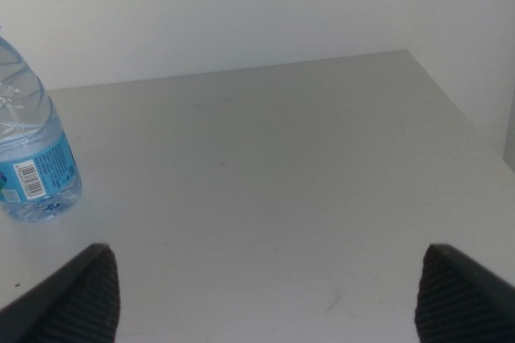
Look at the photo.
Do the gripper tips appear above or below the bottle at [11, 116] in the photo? Below.
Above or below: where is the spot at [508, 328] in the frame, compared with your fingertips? Below.
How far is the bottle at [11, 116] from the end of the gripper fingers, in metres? About 0.298 metres.
